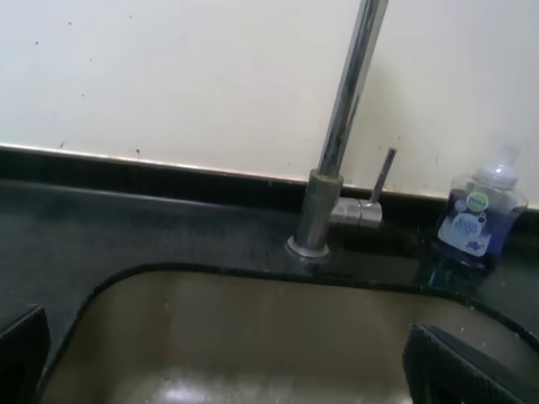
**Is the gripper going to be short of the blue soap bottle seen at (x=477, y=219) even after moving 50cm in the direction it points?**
No

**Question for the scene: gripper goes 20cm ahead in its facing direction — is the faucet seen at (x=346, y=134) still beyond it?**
Yes

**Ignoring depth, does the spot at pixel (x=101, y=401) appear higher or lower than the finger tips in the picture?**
Lower

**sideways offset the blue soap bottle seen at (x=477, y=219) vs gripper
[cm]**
Right 27.9cm

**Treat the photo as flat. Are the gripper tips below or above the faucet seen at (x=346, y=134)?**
Below

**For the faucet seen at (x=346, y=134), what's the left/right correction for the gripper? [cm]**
Right 10.8cm

